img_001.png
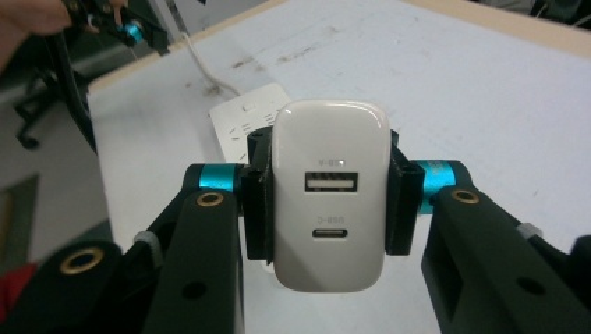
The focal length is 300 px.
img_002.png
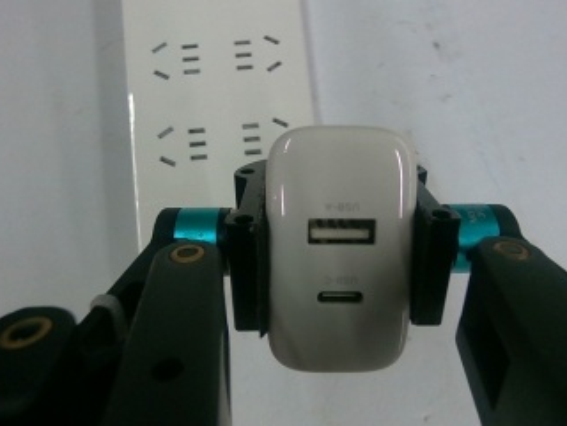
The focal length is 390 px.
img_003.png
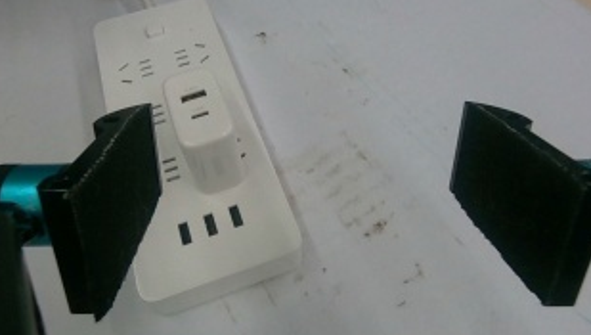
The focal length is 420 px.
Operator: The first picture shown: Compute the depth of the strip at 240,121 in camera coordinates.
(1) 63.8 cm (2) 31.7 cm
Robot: 2
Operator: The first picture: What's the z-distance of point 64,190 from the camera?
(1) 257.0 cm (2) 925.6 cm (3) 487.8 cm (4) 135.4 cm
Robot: 4
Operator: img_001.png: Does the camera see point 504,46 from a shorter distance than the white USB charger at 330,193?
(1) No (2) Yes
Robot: 1
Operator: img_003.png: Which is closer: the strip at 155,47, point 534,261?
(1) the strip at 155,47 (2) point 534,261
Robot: 2
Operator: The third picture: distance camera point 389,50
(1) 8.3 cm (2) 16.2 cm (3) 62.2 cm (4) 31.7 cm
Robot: 4
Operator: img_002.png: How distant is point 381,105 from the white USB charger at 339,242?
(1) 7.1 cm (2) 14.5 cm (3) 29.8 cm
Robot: 2
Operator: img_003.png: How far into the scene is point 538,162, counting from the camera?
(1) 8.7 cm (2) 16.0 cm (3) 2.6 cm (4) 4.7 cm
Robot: 1
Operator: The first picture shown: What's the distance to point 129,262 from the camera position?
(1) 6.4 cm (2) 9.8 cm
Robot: 1
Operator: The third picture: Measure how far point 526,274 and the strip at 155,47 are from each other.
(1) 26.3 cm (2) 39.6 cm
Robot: 1
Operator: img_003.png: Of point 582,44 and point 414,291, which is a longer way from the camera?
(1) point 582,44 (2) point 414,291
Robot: 1
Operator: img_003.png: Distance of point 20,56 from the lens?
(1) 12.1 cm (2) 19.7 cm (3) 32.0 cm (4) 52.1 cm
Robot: 3
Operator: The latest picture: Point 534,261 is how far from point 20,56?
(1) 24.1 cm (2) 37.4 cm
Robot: 2
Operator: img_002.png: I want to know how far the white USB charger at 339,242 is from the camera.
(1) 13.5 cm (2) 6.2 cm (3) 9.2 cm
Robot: 3
